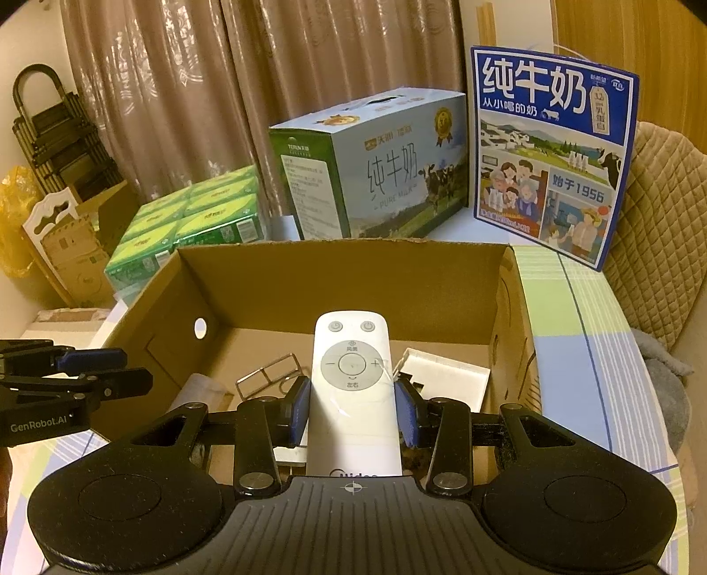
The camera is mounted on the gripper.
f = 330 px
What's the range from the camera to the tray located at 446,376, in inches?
12
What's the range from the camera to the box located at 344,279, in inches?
12
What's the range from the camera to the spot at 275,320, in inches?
15
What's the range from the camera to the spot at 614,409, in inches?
10
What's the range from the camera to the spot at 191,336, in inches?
14
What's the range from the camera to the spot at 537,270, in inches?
16
